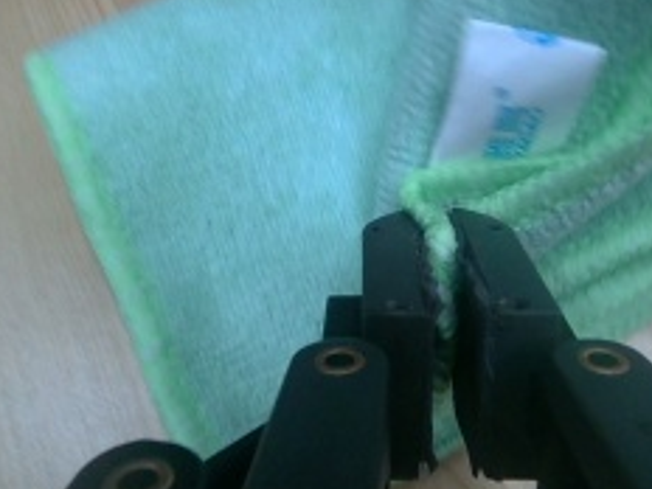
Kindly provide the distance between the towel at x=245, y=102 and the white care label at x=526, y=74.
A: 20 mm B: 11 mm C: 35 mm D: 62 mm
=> D: 62 mm
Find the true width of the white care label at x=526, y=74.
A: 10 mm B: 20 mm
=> B: 20 mm
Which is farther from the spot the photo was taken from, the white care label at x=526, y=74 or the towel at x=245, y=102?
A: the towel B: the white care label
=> A: the towel
